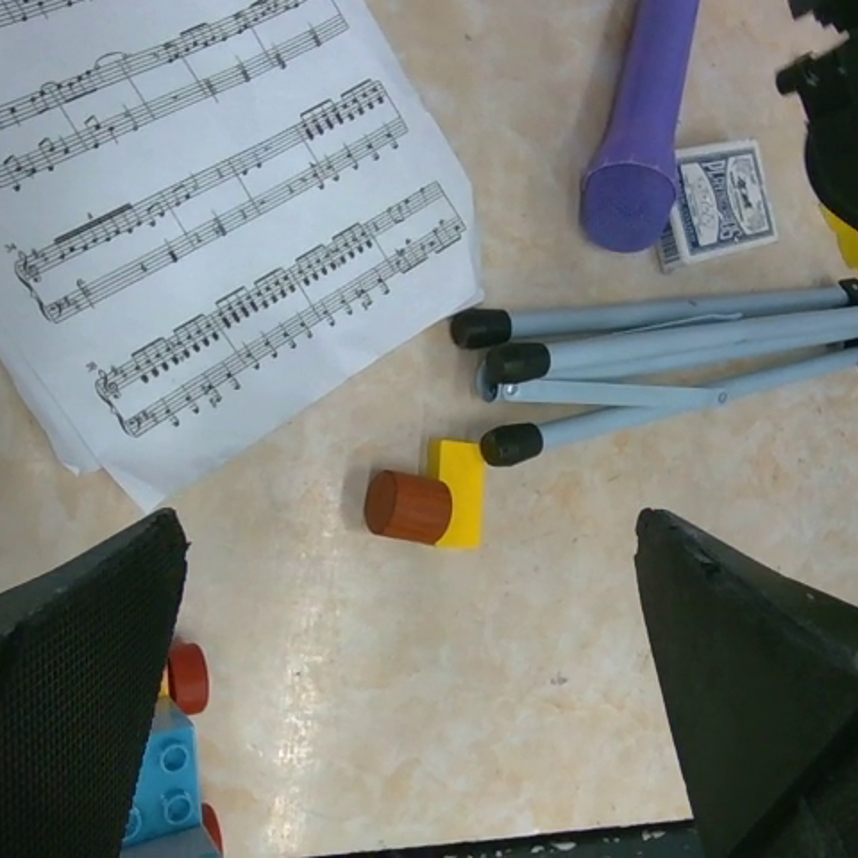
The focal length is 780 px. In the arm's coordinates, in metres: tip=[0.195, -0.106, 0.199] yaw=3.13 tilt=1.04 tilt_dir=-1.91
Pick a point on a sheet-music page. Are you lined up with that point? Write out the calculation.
Sheet-music page: pixel (179, 168)
Where the gripper would land if lowered straight down: (183, 512)
Error right in the picture ≈ -0.008 m
Error up in the picture ≈ 0.141 m
Picture right, in the arm's axes = (cos(yaw), sin(yaw)) = (cos(3.13), sin(3.13)) = (-1.000, 0.012)
Picture up, in the arm's axes = (-sin(yaw), cos(yaw)) = (-0.012, -1.000)
Move = error right × picture right + error up × picture up = -0.008 × (-1.000, 0.012) + 0.141 × (-0.012, -1.000) = (0.006, -0.141) m
Goal = tip + move = (0.195, -0.106) + (0.006, -0.141) = (0.201, -0.247) m
Distance to move = √(0.006² + (-0.141)²) = 0.141 m
Lined up (within 0.02 m)? 0.141 ≥ 0.02, so no
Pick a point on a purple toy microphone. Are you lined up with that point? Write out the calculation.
Purple toy microphone: pixel (633, 168)
Where the gripper would land if lowered straight down: (183, 512)
Error right in the picture ≈ 0.207 m
Error up in the picture ≈ 0.172 m
Picture right, in the arm's axes = (cos(yaw), sin(yaw)) = (cos(3.13), sin(3.13)) = (-1.000, 0.012)
Picture up, in the arm's axes = (-sin(yaw), cos(yaw)) = (-0.012, -1.000)
Move = error right × picture right + error up × picture up = 0.207 × (-1.000, 0.012) + 0.172 × (-0.012, -1.000) = (-0.209, -0.170) m
Goal = tip + move = (0.195, -0.106) + (-0.209, -0.170) = (-0.014, -0.276) m
Distance to move = √((-0.209)² + (-0.170)²) = 0.269 m
Lined up (within 0.02 m)? 0.269 ≥ 0.02, so no
